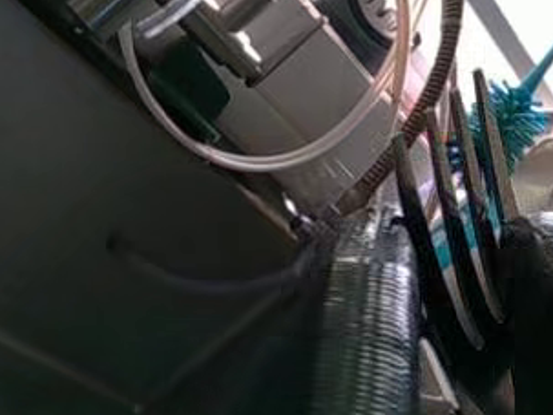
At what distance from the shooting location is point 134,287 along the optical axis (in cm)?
61.5

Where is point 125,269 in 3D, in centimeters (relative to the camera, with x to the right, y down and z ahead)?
(-11.5, 4.8, 60.4)

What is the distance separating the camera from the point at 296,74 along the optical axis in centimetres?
59.5

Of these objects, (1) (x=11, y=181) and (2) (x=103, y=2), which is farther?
(1) (x=11, y=181)

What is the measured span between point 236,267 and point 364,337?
0.563 m

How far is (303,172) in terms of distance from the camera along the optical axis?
641 millimetres

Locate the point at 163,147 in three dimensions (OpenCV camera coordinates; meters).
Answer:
(-0.080, -0.045, 0.560)

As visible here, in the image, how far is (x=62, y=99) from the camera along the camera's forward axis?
525mm

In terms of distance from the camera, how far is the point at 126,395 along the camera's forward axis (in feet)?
2.170

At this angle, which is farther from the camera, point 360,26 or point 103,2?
point 360,26

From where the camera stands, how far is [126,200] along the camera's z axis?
0.576 m

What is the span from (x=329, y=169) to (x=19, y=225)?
0.799 ft

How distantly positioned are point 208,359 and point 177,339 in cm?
3.1

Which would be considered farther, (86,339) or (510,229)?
(86,339)

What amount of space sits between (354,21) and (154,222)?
0.775 ft

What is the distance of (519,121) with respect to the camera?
52.9 centimetres

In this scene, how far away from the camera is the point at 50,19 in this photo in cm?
49.4
